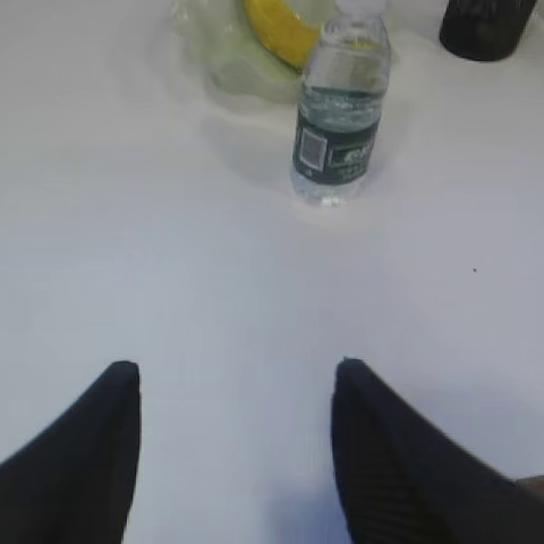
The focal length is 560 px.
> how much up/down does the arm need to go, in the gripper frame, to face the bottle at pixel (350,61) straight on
up 5.9 centimeters
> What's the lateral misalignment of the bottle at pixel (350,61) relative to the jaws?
right 7.5 centimeters
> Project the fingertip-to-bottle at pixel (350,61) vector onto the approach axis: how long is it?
27.2 centimeters
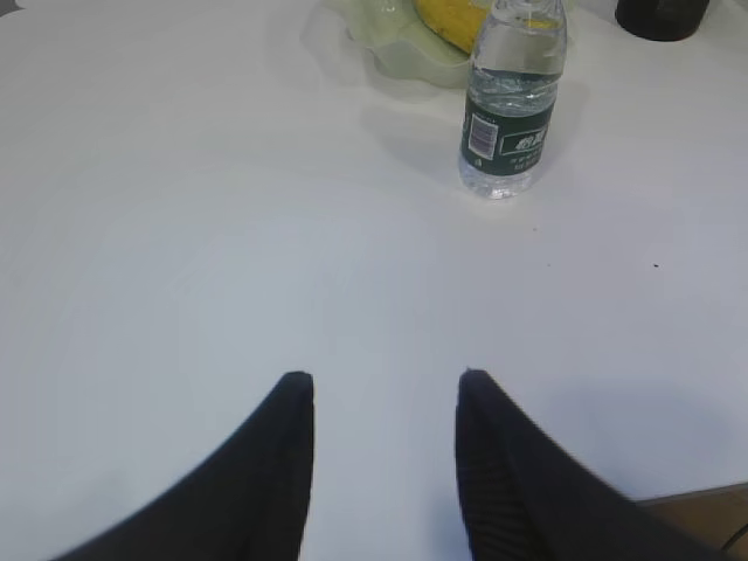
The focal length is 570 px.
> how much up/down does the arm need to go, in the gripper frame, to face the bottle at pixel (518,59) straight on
up 6.2 centimeters
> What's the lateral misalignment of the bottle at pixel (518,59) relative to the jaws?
right 8.3 centimeters
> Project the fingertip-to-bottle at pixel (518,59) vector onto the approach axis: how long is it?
26.6 centimeters
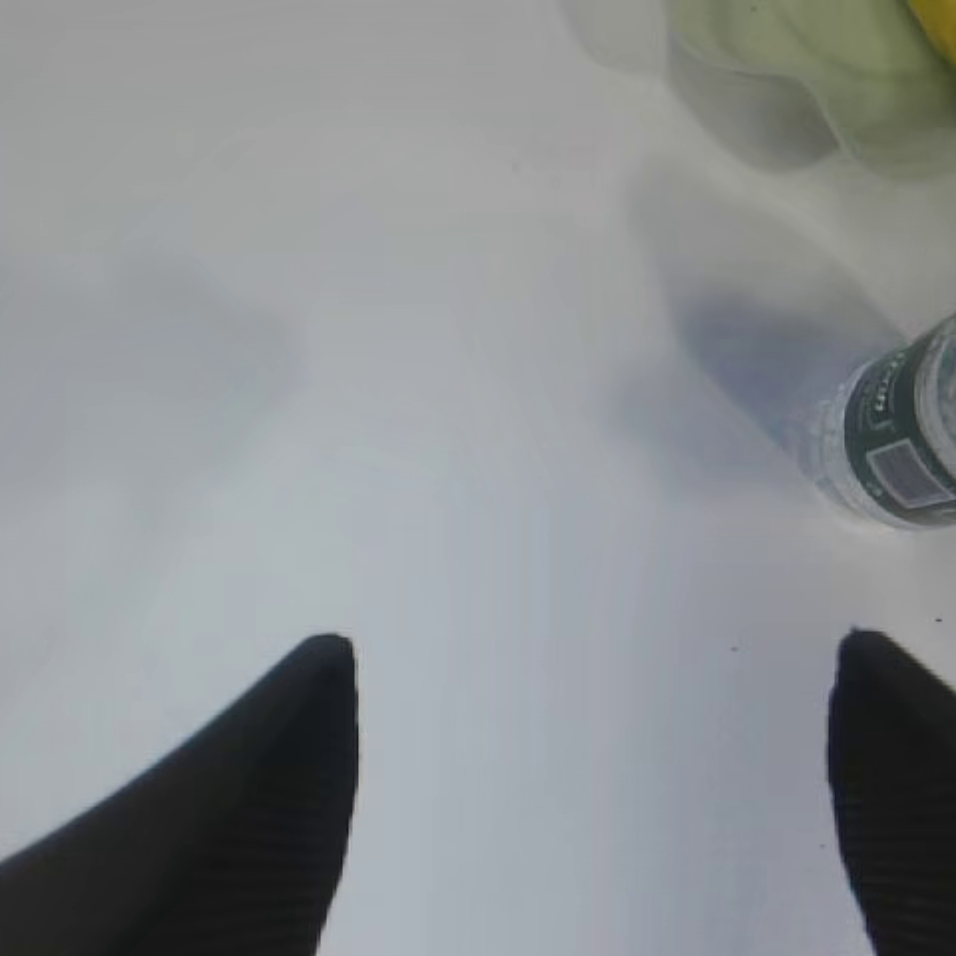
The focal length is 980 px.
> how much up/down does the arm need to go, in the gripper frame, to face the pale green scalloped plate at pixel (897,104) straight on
up 6.0 centimeters
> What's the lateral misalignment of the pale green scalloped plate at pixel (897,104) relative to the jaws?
right 11.5 centimeters
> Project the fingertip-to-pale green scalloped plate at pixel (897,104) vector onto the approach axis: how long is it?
28.4 centimeters
